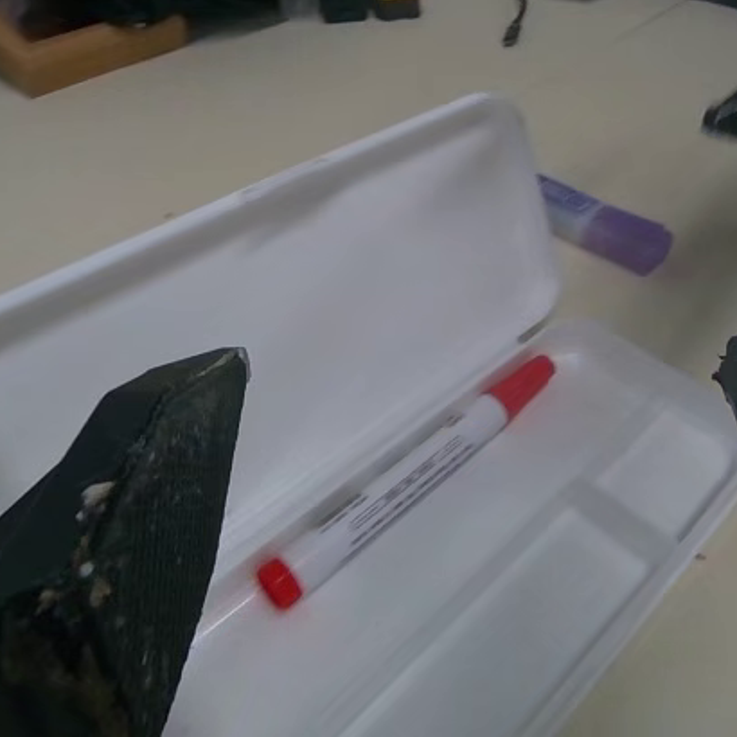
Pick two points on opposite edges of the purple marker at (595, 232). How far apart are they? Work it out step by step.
Actual span ≈ 2.4 cm
Edges: (587, 251), (608, 205)
Span in pixels = sqrt((608 - 587)^2 + (251 - 205)^2) = 51 px
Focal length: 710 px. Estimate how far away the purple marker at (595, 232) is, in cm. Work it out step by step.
Depth = focal length * actual span / span in pixels = 710 * 2.4 / 51 = 33.4 cm
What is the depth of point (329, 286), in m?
0.215
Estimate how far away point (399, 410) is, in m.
0.236
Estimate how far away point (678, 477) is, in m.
0.237
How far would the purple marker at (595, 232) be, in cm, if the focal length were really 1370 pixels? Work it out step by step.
Depth = focal length * actual span / span in pixels = 1370 * 2.4 / 51 = 64.5 cm
